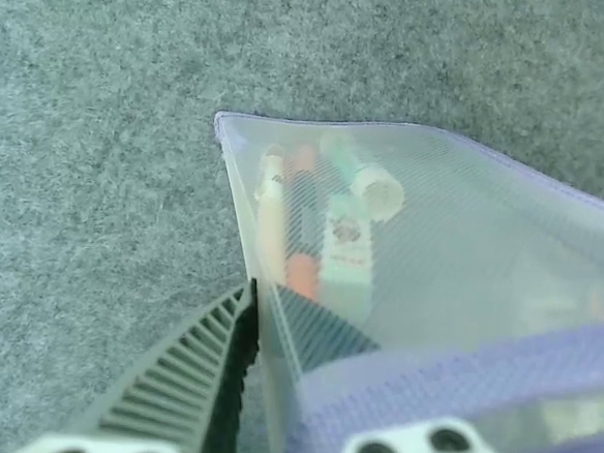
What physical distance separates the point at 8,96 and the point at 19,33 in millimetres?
32

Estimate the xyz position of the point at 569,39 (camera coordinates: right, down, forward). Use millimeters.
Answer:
(169, -118, 296)

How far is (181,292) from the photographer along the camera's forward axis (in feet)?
0.839

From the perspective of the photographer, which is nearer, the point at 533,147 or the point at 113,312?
the point at 113,312

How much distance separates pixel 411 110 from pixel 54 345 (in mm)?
236

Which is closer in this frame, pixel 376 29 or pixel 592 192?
pixel 376 29

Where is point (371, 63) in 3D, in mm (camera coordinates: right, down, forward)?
(40, -94, 269)

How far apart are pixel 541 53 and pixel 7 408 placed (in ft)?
1.201

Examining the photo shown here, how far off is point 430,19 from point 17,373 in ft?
0.982

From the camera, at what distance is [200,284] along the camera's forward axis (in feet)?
0.845

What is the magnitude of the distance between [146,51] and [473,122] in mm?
192

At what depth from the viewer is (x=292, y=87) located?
0.260m

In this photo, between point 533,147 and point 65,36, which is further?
point 533,147

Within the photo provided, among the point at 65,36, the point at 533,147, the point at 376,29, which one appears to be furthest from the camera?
the point at 533,147

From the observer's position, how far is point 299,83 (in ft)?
0.855

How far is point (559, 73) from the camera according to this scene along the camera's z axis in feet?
0.970

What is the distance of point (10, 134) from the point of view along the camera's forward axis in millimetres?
231

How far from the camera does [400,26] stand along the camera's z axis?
271 mm

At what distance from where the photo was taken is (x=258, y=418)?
0.893 ft

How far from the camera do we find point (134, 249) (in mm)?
249

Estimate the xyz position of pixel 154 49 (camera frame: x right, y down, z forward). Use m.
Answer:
(-0.077, -0.093, 0.242)

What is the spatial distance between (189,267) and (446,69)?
0.189 metres

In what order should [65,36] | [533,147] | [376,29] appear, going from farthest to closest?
[533,147] → [376,29] → [65,36]
